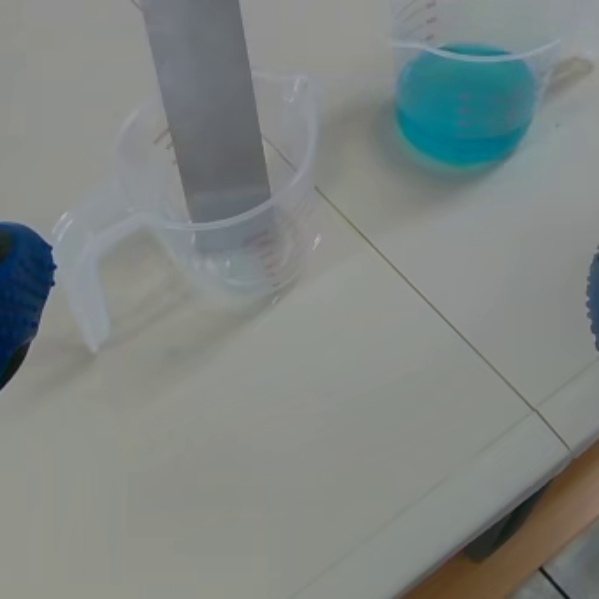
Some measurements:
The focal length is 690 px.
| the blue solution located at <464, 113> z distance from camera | 36.0 cm |
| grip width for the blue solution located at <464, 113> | 7.2 cm |
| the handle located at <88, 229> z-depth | 31.0 cm |
